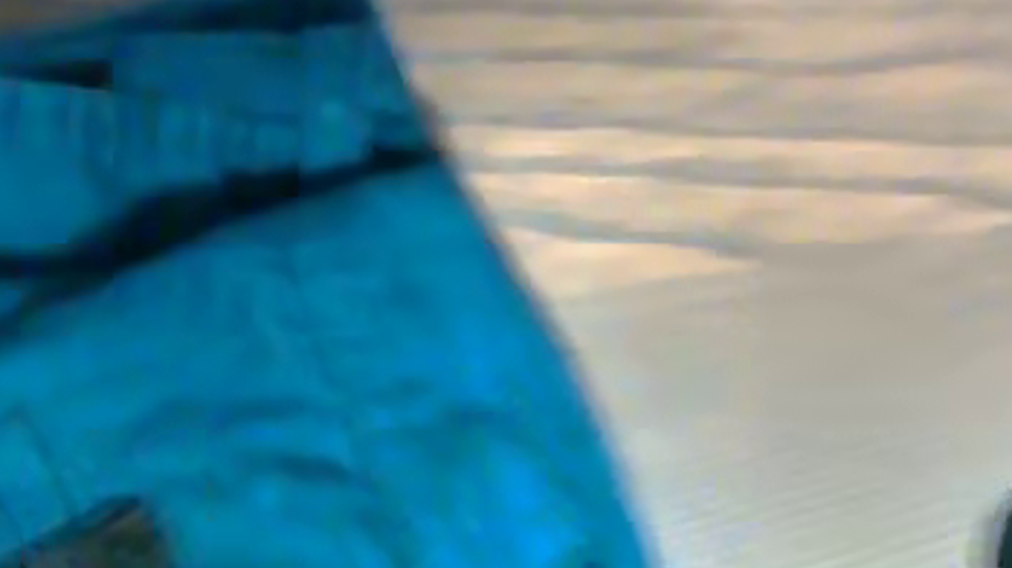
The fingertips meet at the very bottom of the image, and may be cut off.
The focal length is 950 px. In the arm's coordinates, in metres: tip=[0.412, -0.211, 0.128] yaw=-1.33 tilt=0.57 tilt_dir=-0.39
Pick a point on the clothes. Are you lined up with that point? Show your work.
Clothes: at (88, 355)
Spot straight below the gripper: (376, 349)
Error right in the image ~ -0.060 m
Error up in the image ~ 0.001 m
Image right, in the arm's axes = (cos(yaw), sin(yaw)) = (cos(-1.33), sin(-1.33)) = (0.238, -0.971)
Image up, in the arm's axes = (-sin(yaw), cos(yaw)) = (0.971, 0.238)
Move = error right * image right + error up * image up = -0.060 * (0.238, -0.971) + 0.001 * (0.971, 0.238) = (-0.013, 0.058) m
Target = tip + move = (0.412, -0.211) + (-0.013, 0.058) = (0.399, -0.153) m
Length of the move = sqrt((-0.013)**2 + 0.058**2) = 0.059 m
Lined up (within 0.02 m)? 0.059 >= 0.02, so no
